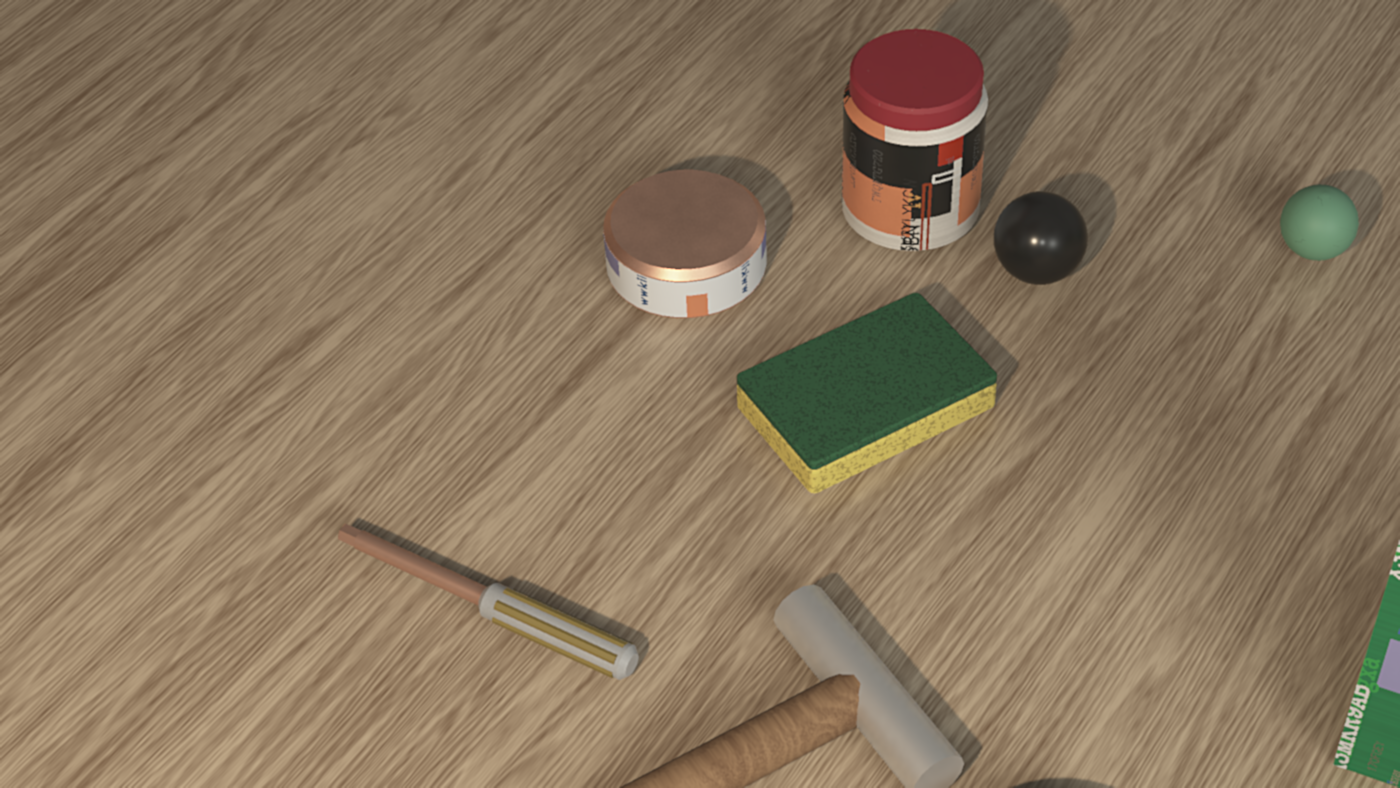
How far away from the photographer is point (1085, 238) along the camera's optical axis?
1.187 m

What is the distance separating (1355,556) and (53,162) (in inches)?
29.05

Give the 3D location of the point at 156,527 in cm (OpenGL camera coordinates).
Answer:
(-26.3, -6.5, -111.6)

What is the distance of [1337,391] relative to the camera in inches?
45.32

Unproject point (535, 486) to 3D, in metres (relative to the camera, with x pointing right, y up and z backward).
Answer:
(-0.080, -0.045, -1.126)

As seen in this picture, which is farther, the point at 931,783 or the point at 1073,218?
the point at 1073,218

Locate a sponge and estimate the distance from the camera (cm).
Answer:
[865,391], 112.9 cm

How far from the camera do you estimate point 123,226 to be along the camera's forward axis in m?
1.264

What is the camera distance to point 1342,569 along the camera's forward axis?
107.5cm

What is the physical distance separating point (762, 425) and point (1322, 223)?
312mm

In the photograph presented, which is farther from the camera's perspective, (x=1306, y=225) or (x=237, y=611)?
(x=1306, y=225)

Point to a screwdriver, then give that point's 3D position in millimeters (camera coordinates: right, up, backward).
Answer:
(511, 609), at (-86, -98, -1053)

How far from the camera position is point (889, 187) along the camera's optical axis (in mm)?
1193

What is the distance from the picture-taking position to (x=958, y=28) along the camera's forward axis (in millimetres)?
1358

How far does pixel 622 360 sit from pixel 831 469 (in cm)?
13.8

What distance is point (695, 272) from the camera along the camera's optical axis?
1.176m

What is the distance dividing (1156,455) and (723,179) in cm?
27.2

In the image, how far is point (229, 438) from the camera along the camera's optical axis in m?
1.154

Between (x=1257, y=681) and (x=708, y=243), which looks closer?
(x=1257, y=681)
